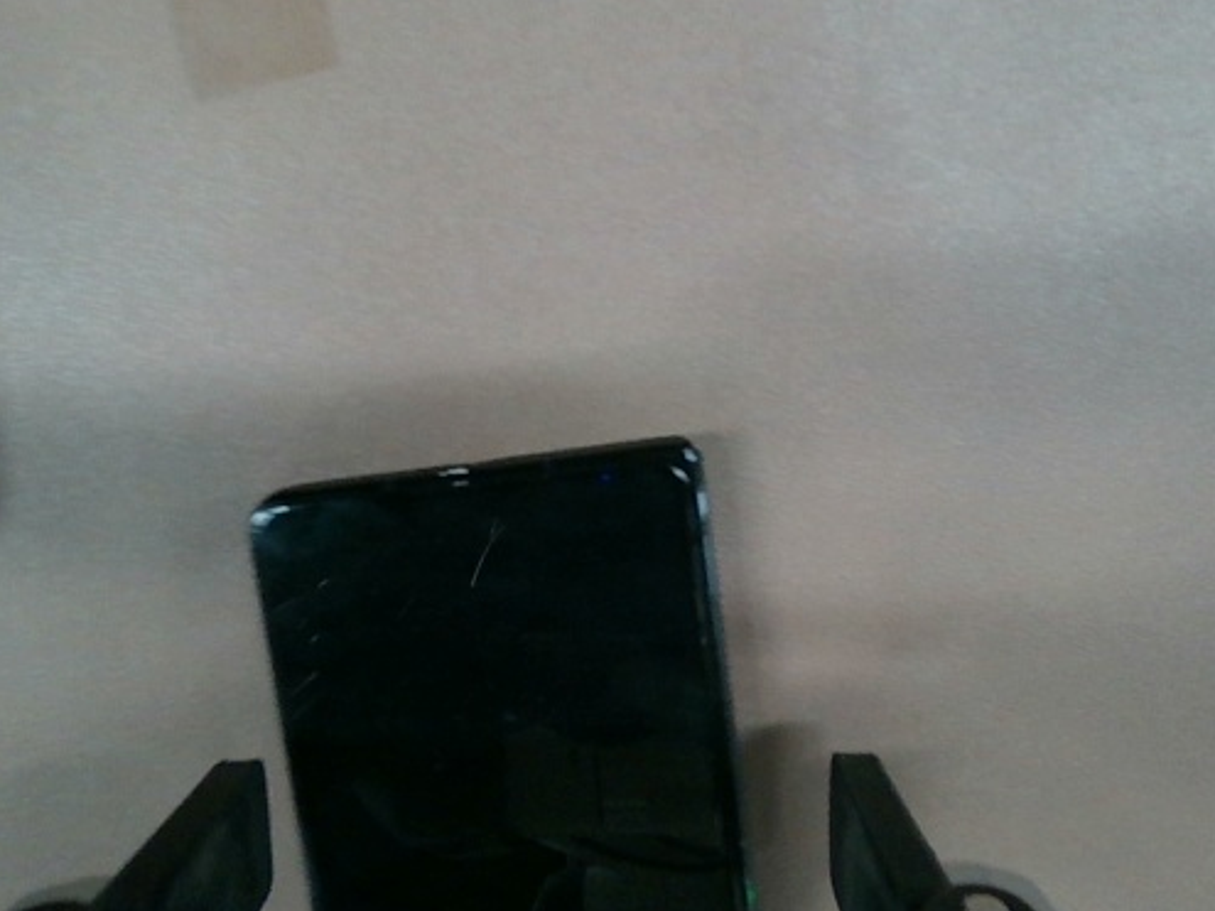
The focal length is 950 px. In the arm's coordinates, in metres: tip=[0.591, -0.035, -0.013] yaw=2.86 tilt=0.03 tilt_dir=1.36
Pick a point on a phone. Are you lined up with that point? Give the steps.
Phone: pixel (494, 637)
Going straight down, the gripper lands at: (554, 775)
Offset right in the picture ~ -0.007 m
Offset up in the picture ~ 0.031 m
Picture right, in the arm's axes = (cos(yaw), sin(yaw)) = (cos(2.86), sin(2.86)) = (-0.961, 0.278)
Picture up, in the arm's axes = (-sin(yaw), cos(yaw)) = (-0.278, -0.961)
Move = offset right * picture right + offset up * picture up = -0.007 * (-0.961, 0.278) + 0.031 * (-0.278, -0.961) = (-0.002, -0.032) m
Goal = tip + move = (0.591, -0.035) + (-0.002, -0.032) = (0.589, -0.067) m
Distance to move = sqrt((-0.002)**2 + (-0.032)**2) = 0.032 m
Lined up (within 0.02 m)? 0.032 >= 0.02, so no
